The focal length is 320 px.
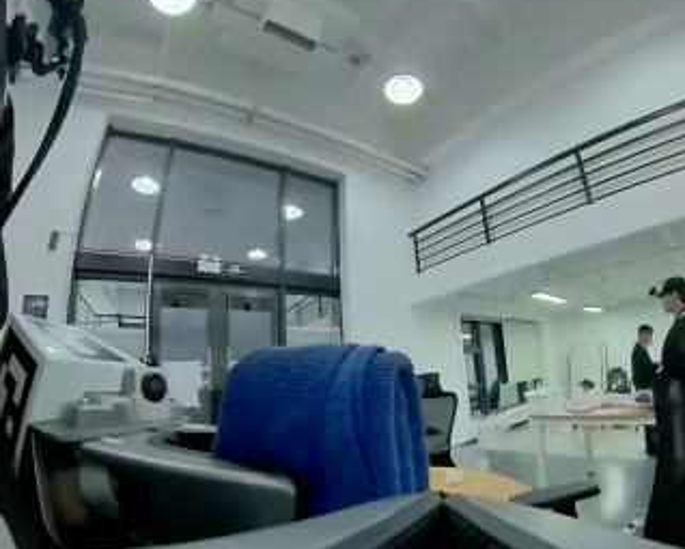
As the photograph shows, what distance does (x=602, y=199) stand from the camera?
9.240 feet

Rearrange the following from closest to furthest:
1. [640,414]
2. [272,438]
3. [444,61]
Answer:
[272,438] < [640,414] < [444,61]

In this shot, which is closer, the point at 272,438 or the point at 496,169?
the point at 272,438

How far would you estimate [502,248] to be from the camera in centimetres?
397.1

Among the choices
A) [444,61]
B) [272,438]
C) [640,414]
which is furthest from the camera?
[444,61]

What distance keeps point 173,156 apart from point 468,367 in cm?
588.5

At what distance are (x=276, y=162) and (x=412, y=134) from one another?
2.233 m

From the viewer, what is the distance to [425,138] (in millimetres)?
5448

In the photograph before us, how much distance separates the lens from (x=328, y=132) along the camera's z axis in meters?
4.963

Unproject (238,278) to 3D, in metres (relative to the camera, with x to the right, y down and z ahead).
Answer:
(-1.365, 0.038, 4.427)

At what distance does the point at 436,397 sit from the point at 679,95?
159.35 inches

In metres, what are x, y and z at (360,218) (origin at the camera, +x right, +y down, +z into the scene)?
(0.274, -0.892, 5.305)

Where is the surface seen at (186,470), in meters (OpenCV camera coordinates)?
(-0.061, 0.067, 0.107)

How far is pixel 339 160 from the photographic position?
5.391m

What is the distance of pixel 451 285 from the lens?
470.7cm

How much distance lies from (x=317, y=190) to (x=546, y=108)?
3.613 m

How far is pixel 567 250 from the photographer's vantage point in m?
3.114

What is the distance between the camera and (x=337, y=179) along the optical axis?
5.563 meters

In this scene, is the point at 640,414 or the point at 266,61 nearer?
the point at 640,414

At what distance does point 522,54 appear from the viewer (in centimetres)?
360.0

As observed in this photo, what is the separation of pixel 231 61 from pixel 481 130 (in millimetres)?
3672

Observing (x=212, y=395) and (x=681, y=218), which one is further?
(x=212, y=395)

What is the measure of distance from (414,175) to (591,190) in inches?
127.41
